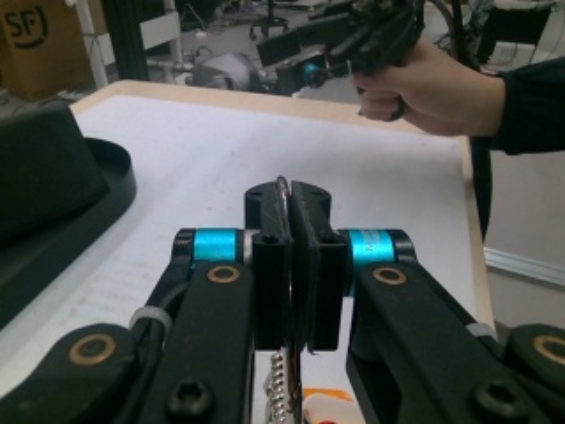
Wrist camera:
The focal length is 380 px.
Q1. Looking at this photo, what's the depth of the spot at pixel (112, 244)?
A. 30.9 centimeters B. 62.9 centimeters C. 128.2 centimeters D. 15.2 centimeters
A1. A

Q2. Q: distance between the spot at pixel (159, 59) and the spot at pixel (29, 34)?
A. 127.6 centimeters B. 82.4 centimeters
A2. B

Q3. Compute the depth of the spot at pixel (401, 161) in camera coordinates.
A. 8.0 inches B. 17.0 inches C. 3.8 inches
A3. B

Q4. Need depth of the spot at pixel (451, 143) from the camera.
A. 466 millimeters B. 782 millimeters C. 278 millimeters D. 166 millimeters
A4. A

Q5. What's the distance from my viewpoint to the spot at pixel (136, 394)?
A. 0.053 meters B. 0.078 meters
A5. A

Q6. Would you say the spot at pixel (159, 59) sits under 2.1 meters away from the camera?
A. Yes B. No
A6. B

